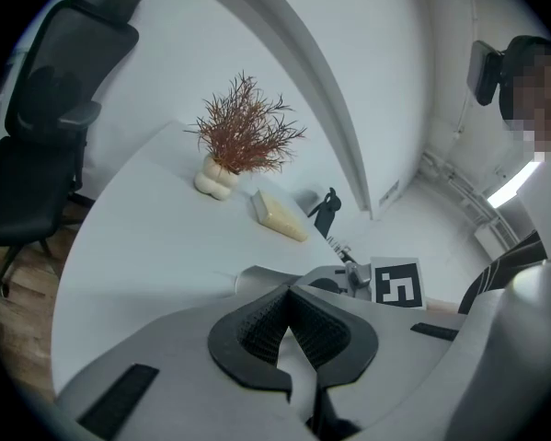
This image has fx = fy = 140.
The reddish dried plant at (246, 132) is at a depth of 24.5 centimetres.
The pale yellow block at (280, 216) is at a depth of 44.7 centimetres.
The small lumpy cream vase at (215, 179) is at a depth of 29.5 centimetres.
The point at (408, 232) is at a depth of 224.2 centimetres.
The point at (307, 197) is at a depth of 146.4 centimetres.
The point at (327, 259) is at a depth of 63.2 centimetres.
